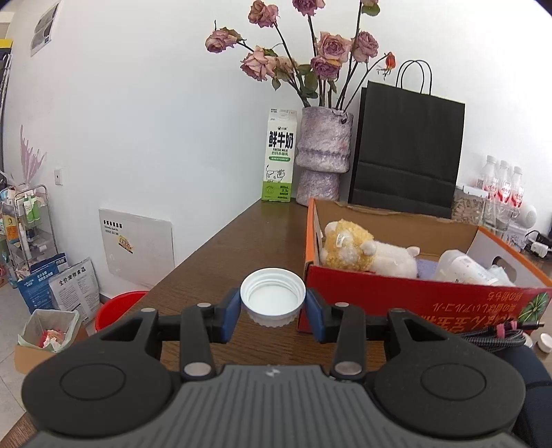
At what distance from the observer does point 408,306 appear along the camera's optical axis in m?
0.193

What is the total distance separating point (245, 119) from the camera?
0.704 metres

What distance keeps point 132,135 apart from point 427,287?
98.9cm

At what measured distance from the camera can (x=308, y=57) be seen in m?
0.597

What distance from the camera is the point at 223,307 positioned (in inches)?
4.27

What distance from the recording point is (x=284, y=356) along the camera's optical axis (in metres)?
0.197

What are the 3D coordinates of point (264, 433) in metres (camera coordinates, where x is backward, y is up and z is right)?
(-0.039, -0.039, -0.002)

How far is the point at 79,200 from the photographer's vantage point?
0.993 meters

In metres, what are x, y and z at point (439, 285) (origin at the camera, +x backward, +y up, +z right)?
(-0.180, -0.045, 0.138)

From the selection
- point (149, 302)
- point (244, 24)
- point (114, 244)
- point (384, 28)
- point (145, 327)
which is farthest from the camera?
point (114, 244)

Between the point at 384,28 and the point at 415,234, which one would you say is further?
the point at 384,28

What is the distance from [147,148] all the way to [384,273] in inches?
33.91

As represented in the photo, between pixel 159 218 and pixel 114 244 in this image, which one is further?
pixel 114 244

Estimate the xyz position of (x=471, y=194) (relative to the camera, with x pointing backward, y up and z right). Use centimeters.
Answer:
(-49.8, 8.9, 49.1)

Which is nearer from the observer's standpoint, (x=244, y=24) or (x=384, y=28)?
(x=384, y=28)

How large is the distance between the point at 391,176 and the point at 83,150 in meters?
1.214

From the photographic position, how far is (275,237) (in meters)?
0.436

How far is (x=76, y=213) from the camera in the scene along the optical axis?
1.028m

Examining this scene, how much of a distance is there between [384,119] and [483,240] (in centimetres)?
34.6

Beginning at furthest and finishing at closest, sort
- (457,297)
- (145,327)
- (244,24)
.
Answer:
(244,24) > (457,297) > (145,327)

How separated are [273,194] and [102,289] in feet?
3.778

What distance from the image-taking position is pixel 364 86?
1.878 feet

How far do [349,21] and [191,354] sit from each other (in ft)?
2.662
